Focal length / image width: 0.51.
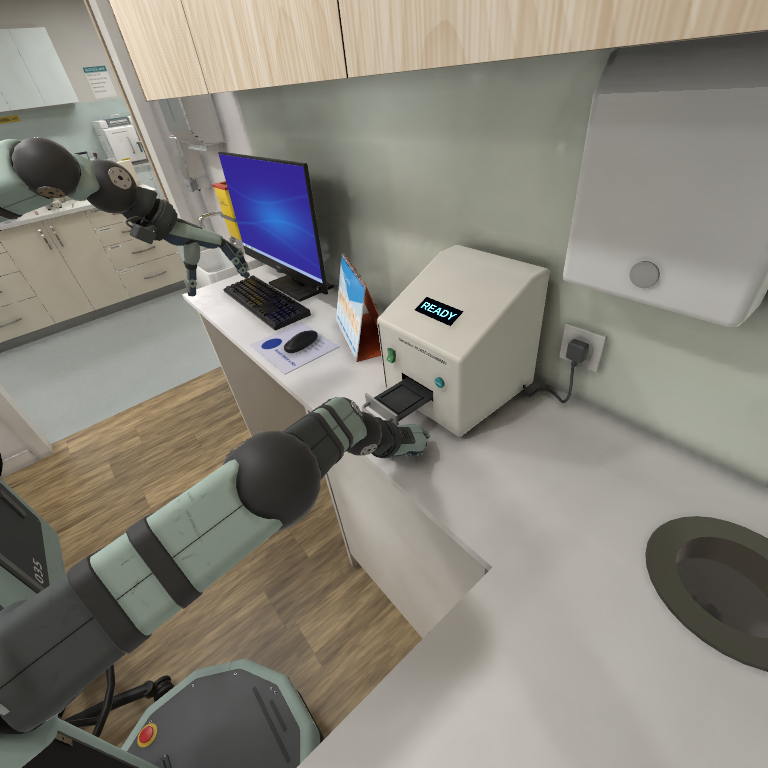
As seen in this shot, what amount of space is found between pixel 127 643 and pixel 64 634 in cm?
4.0

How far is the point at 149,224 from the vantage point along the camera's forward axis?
61.7cm

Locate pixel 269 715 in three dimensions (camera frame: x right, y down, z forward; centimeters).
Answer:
(-29.2, 84.5, 104.1)

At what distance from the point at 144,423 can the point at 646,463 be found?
8.328 feet

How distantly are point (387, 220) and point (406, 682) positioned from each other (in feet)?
3.35

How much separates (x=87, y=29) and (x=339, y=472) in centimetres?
636.2

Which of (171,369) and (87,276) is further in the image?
(87,276)

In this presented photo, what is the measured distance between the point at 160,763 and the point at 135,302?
375.2 cm

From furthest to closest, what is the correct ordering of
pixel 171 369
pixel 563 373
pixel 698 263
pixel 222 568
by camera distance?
pixel 171 369, pixel 563 373, pixel 698 263, pixel 222 568

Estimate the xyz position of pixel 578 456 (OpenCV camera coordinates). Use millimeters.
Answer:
(368, 137, 773)

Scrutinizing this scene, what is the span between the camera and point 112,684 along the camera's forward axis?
1.17 meters

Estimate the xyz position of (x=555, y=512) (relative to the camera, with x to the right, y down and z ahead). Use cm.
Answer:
(28.8, 21.6, 68.5)

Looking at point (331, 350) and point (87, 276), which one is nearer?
point (331, 350)

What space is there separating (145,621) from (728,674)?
2.112ft

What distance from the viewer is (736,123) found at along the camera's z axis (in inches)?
17.73

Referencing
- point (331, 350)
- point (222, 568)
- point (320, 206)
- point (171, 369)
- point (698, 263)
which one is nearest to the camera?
point (222, 568)

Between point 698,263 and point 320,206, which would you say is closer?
point 698,263

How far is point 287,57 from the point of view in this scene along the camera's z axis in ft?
2.21

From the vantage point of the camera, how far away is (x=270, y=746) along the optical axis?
993 millimetres

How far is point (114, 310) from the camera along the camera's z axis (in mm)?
3737

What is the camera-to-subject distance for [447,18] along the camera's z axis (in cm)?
43.8

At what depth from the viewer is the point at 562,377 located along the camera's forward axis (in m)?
0.90

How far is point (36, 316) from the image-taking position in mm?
3331
